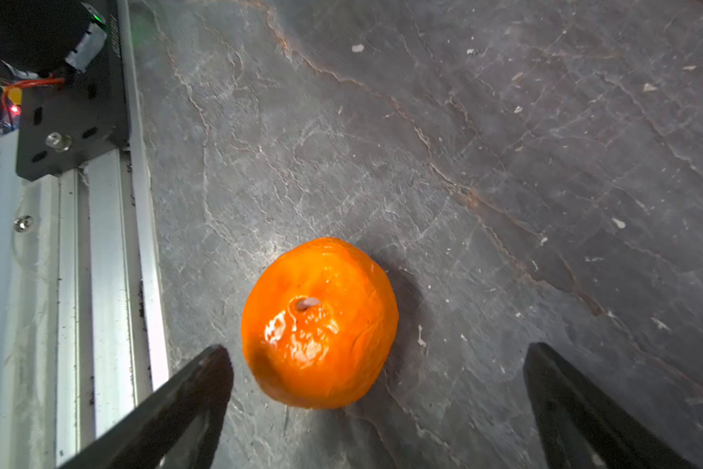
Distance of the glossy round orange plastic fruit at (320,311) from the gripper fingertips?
0.024m
